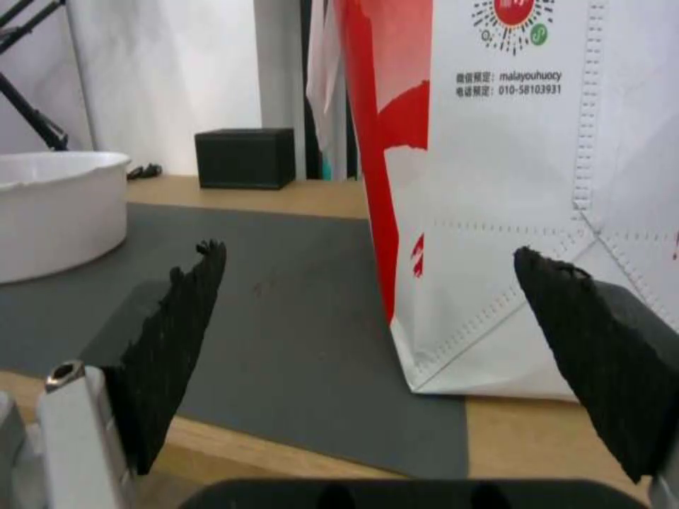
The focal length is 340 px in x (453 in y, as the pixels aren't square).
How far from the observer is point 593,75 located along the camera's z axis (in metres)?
0.197

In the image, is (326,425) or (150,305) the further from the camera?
(326,425)

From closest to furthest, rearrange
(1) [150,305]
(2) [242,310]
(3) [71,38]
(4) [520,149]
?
(1) [150,305] → (4) [520,149] → (2) [242,310] → (3) [71,38]

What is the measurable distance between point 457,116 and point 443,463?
0.166 metres

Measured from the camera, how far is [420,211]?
23.5 cm

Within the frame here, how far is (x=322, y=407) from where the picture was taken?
0.881 ft

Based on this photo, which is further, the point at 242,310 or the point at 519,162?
the point at 242,310

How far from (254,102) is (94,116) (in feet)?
1.671

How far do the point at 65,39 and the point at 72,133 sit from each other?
189 millimetres

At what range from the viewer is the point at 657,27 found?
0.188 m

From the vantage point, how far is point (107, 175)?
0.478 meters

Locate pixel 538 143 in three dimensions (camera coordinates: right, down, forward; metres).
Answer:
(0.120, -0.051, 0.210)

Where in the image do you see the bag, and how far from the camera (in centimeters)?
[509, 176], 21.7 centimeters

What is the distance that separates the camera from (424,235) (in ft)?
0.780

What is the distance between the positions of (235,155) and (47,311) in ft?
1.481

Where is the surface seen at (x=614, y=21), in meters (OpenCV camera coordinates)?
(0.151, -0.097, 0.190)

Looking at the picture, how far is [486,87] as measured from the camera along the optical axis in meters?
0.209

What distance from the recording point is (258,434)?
25.4cm
